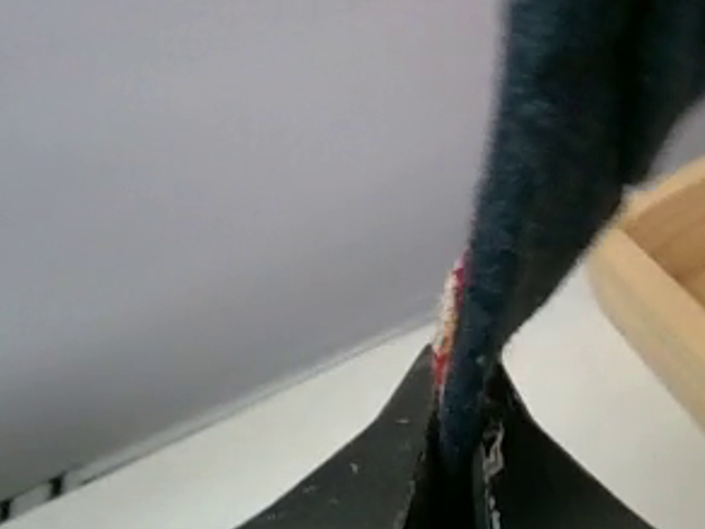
From this vantage point, how far off is the spot at pixel (71,102) in cm? Return JSON. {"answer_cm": 47.2}
From this vantage point, how far off is the spot at pixel (616,6) in cm? Return JSON. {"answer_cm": 9.7}
From this vantage point, how far off is the spot at pixel (382,192) in cm? Return JSON. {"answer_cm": 52.3}
From this vantage point, how far off is the spot at pixel (158,88) in cm? Return JSON. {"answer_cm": 47.5}
From this vantage point, how far off is the spot at pixel (418,416) in cm? Return JSON. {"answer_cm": 11.3}
